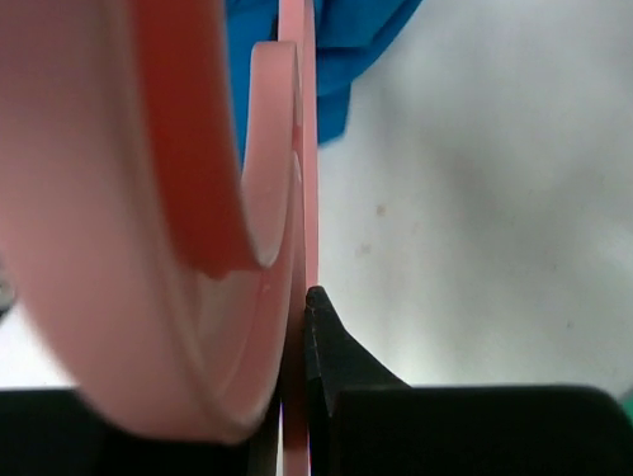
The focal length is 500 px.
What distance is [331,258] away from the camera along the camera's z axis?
0.330 m

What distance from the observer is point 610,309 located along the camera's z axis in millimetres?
281

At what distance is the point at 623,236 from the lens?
28.0 centimetres

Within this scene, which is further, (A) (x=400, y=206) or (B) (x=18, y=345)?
(B) (x=18, y=345)

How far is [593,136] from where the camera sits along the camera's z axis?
287mm

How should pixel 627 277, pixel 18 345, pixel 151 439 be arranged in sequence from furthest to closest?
pixel 18 345
pixel 627 277
pixel 151 439

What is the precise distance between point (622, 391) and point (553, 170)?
0.425ft

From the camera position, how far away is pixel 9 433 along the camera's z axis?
0.032 m

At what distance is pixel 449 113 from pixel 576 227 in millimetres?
101

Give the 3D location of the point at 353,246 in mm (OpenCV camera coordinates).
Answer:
(24, 6, 326)

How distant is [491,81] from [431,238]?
0.102 m

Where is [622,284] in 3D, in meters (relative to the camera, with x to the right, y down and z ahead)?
(0.172, 0.026, 0.280)

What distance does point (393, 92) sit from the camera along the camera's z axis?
0.323 metres

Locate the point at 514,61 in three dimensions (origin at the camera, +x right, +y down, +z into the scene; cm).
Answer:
(12.0, -10.7, 30.1)

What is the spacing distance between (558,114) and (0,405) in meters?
0.318

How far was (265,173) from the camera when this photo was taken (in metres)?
0.104

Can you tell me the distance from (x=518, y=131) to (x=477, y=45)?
6.0cm

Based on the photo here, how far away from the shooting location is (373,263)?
1.057 ft

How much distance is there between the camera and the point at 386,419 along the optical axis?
0.032 m

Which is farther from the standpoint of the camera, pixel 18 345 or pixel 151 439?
pixel 18 345

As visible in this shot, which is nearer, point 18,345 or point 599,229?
point 599,229

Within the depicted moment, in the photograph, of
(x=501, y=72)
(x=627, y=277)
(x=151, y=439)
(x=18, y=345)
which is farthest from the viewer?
(x=18, y=345)
